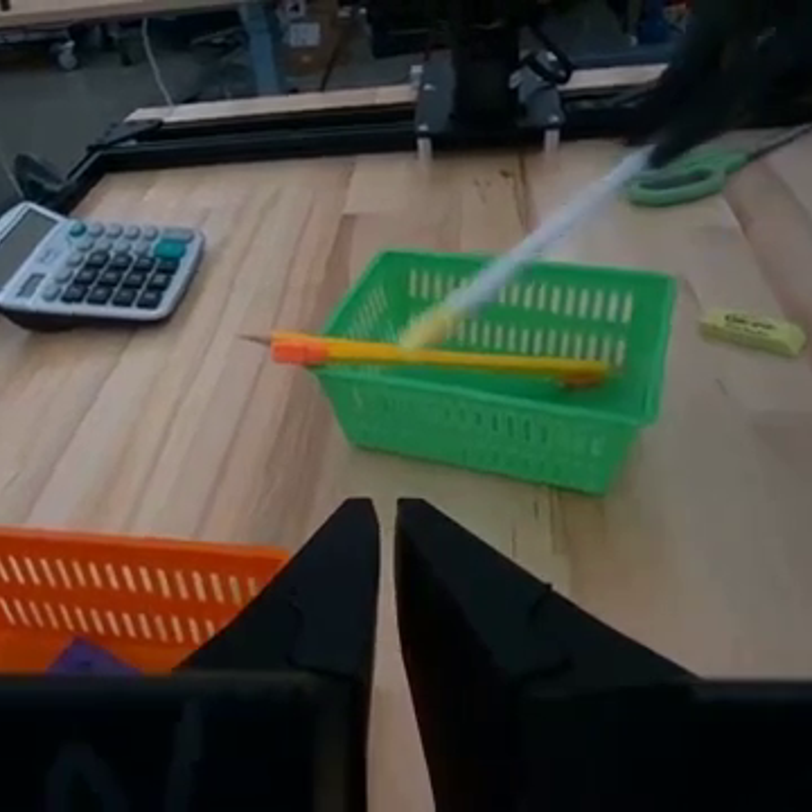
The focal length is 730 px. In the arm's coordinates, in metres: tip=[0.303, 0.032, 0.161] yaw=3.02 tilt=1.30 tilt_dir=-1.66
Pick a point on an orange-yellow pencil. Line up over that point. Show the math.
Orange-yellow pencil: at (438, 357)
Spot straight below the gripper: below the picture
Gap right in the picture ≈ 0.027 m
Gap up in the picture ≈ 0.207 m
Picture right, in the arm's axes = (cos(yaw), sin(yaw)) = (cos(3.02), sin(3.02)) = (-0.993, 0.121)
Picture up, in the arm's axes = (-sin(yaw), cos(yaw)) = (-0.121, -0.993)
Move = gap right × picture right + gap up × picture up = 0.027 × (-0.993, 0.121) + 0.207 × (-0.121, -0.993) = (-0.052, -0.202) m
New position = tip + move = (0.303, 0.032) + (-0.052, -0.202) = (0.251, -0.170) m
Length of the move = √((-0.052)² + (-0.202)²) = 0.209 m
Lined up before moving (within 0.02 m)? 0.209 ≥ 0.02, so no
